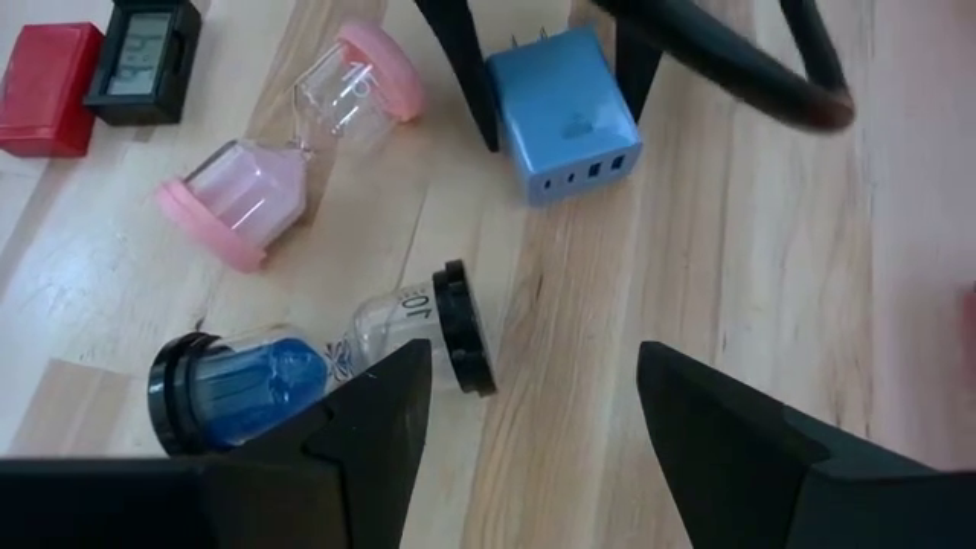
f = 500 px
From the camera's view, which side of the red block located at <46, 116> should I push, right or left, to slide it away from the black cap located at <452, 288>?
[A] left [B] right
[B] right
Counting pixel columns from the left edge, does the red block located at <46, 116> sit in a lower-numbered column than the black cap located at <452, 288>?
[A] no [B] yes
[B] yes
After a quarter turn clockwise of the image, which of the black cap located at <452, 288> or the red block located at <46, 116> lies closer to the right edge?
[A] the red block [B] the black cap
[A] the red block
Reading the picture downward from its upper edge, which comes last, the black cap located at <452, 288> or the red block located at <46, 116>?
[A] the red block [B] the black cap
[B] the black cap
